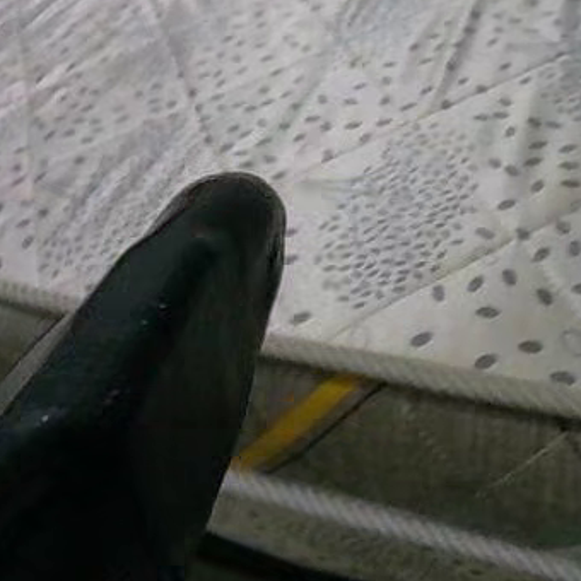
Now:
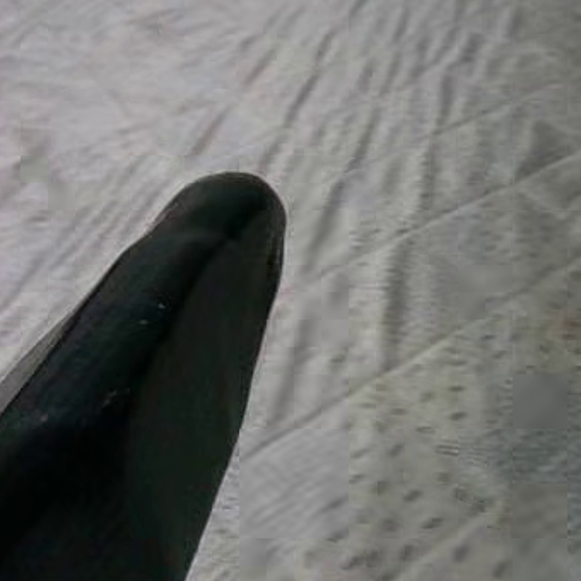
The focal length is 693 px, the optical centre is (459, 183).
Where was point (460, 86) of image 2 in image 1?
out of view
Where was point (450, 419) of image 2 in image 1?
out of view
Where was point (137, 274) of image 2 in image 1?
on the gripper
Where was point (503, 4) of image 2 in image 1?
out of view
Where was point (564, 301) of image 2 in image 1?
out of view
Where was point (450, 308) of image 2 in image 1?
out of view
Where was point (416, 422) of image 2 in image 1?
out of view
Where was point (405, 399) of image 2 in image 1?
out of view
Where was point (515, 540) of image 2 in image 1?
out of view
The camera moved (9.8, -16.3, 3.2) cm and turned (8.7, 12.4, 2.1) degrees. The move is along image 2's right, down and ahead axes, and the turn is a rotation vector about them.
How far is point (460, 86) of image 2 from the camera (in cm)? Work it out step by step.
In image 1: out of view, so can't triangulate
Estimated depth ≈ 69.9 cm
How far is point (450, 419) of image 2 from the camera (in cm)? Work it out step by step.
In image 1: out of view, so can't triangulate
Estimated depth ≈ 38.5 cm
